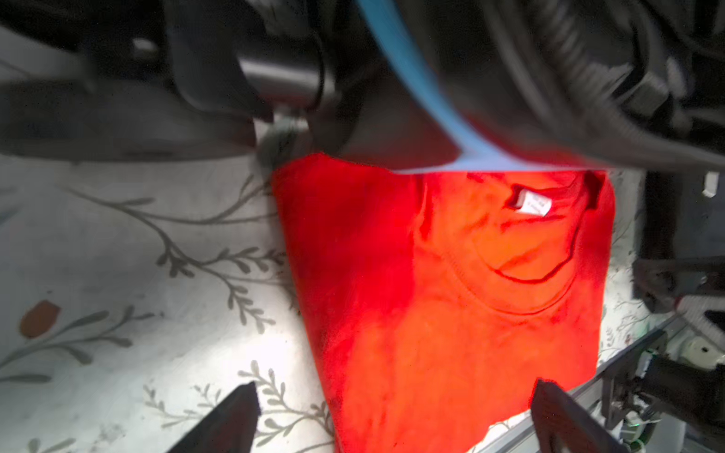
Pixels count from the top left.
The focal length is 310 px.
The camera depth at the point at (223,28) is 0.077 meters.
The point at (186,324) is more remote from the camera than the point at (170,101) by 0.058 meters.
Of the two, the point at (463,358) and the point at (240,184), the farther is the point at (463,358).
Along the camera's viewing axis, the point at (569,344) is 0.232 meters out.
The point at (278,124) is at a depth of 0.142 meters.
The segment joining the point at (278,124) and the point at (463,358) has a length of 0.153 meters.
